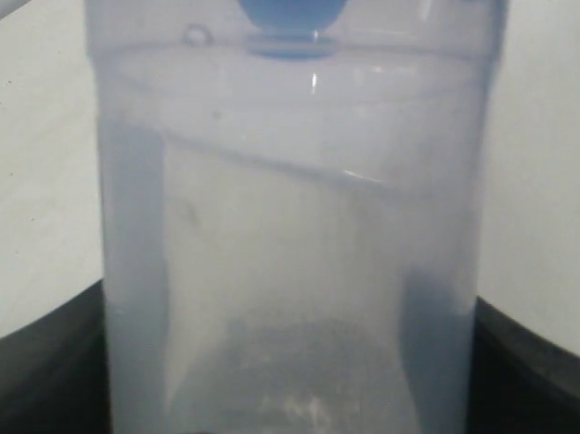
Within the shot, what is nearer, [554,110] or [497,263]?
[497,263]

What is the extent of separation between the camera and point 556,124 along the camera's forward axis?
30.4 cm

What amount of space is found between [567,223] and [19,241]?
29.6 centimetres

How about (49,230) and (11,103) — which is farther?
(11,103)

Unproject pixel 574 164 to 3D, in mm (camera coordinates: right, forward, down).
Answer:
(172, 277, -32)

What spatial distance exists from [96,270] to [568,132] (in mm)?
299

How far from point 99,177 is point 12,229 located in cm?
5.7

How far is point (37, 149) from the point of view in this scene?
313 mm

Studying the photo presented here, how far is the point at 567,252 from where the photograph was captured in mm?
232

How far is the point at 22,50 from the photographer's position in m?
0.42

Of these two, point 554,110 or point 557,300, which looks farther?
point 554,110

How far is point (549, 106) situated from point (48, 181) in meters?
0.34

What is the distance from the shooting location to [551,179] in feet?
0.89

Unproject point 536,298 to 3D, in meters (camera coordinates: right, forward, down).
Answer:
(0.114, 0.215, 0.037)

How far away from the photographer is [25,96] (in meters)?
0.36

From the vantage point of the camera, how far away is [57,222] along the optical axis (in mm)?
264

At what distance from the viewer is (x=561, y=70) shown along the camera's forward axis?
1.115 ft

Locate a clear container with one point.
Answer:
(293,252)
